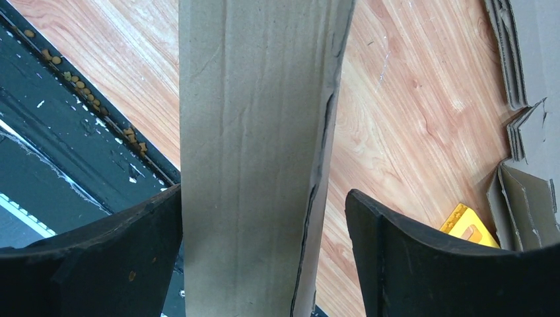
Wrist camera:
**Measured from the camera, is the cardboard @ (261, 46) farther or closer than the yellow block @ (463, 226)?**
Closer

**gripper close to the yellow block @ (463, 226): should it move right or left to line up?**
Right

**To bring the cardboard @ (261, 46) to the yellow block @ (463, 226), should the robot move it toward the left or the right side of the image?**
Right

